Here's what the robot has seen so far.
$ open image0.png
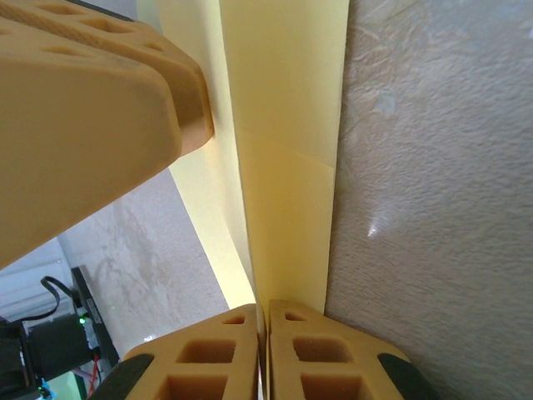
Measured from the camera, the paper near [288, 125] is 7 cm away.
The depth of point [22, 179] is 4 cm.
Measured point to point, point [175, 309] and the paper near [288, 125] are 13 cm apart.
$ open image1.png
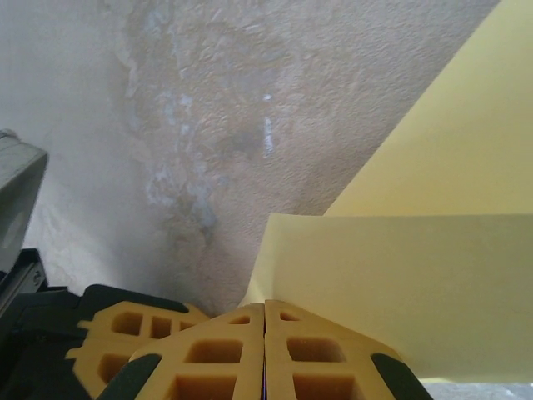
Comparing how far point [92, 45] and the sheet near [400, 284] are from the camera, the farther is point [92, 45].
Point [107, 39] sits 14 cm from the camera.
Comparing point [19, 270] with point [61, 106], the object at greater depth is point [61, 106].
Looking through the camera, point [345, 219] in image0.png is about 7 cm away.
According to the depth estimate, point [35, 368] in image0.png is 35 cm from the camera.
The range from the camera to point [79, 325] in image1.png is 11 cm.
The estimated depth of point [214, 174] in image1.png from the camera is 12 cm.
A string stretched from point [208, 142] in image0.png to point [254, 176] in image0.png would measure 3 cm.
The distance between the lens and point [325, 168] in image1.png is 9 cm.
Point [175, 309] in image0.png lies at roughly 17 cm from the camera.
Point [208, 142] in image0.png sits 10 cm from the camera.
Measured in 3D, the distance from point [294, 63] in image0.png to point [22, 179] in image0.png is 5 cm.
